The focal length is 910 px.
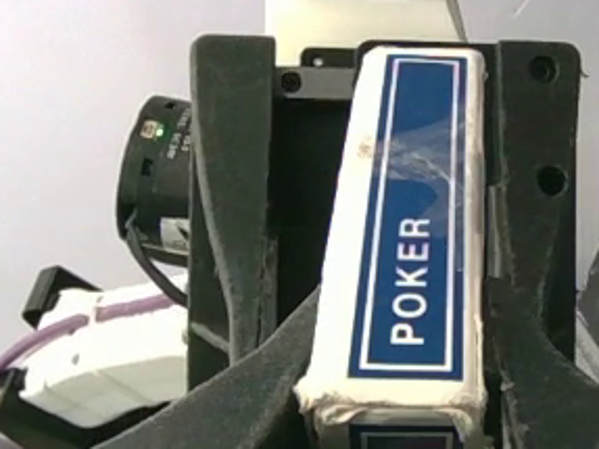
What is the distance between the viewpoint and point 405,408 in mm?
92

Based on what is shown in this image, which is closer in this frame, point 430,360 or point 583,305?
point 430,360

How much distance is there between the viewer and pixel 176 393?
48.3 centimetres

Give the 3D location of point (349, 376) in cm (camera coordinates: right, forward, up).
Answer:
(0.5, 9.5, -1.6)

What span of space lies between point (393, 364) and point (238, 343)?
10.0cm

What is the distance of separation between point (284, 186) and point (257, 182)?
0.02 m

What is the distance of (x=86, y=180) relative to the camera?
2.836ft

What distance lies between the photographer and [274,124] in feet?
0.79

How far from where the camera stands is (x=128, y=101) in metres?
0.84

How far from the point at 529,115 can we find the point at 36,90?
2.237ft

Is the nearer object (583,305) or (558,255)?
(558,255)

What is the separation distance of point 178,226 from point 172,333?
0.14 m

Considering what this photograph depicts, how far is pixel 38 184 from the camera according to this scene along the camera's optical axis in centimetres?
86.8

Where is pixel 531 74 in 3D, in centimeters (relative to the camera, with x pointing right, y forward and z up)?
(6.1, 23.3, 4.0)

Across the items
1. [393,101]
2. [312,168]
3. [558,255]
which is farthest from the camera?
[312,168]

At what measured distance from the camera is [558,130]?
22.3 cm

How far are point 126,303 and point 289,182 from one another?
269 millimetres

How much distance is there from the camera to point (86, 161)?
85.8 centimetres

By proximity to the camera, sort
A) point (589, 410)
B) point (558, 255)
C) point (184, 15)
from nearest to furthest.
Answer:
point (589, 410) < point (558, 255) < point (184, 15)

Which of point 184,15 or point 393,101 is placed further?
point 184,15

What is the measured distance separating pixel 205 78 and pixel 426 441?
0.522ft

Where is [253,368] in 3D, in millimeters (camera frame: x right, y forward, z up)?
(-5, 104, -16)

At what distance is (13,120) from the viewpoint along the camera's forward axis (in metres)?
0.85
